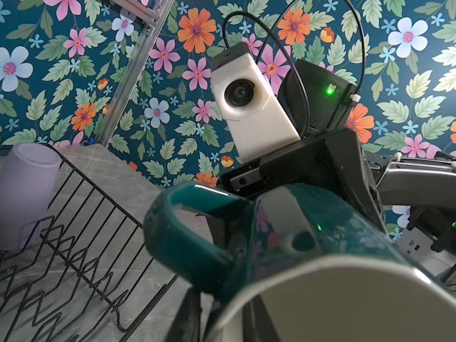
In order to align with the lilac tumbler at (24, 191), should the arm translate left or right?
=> Left, that's it.
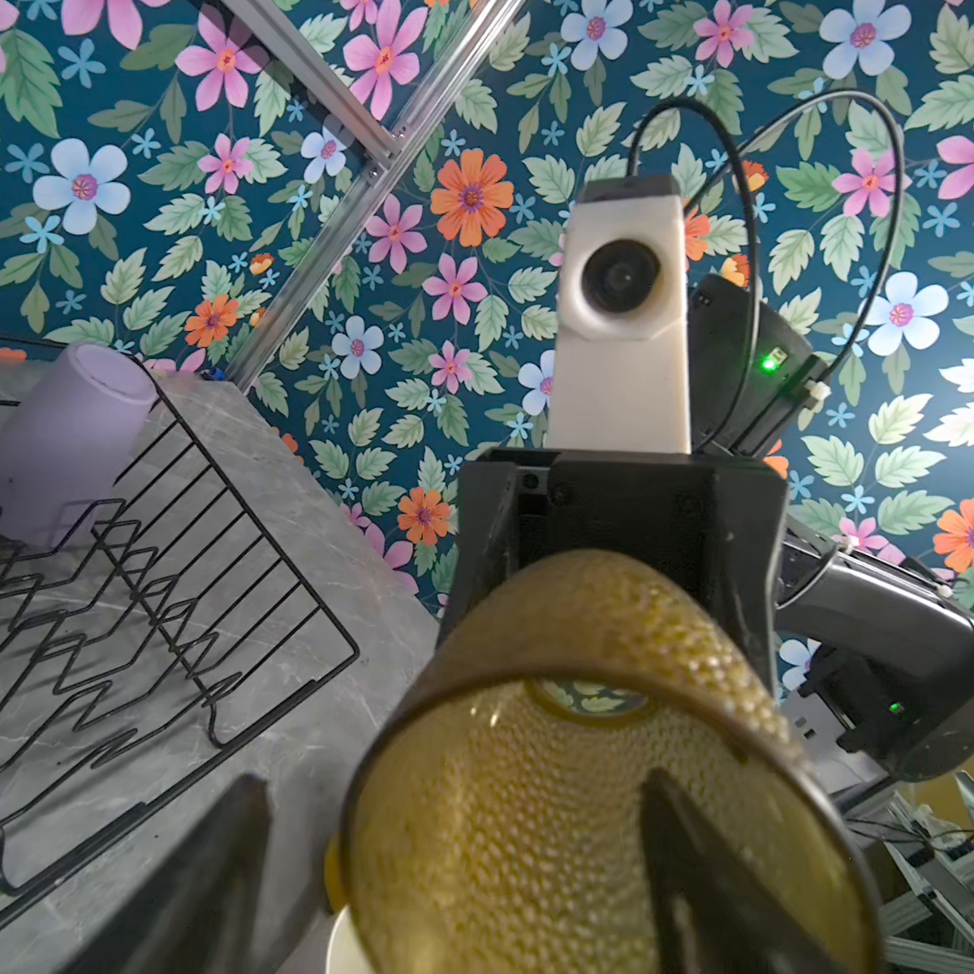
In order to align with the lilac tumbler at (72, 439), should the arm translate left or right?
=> Left, that's it.
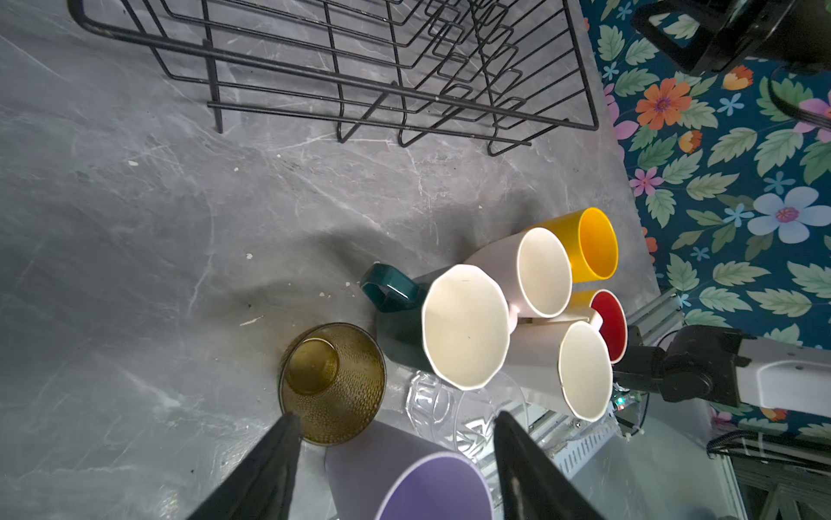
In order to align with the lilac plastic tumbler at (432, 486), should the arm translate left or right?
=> Right, that's it.
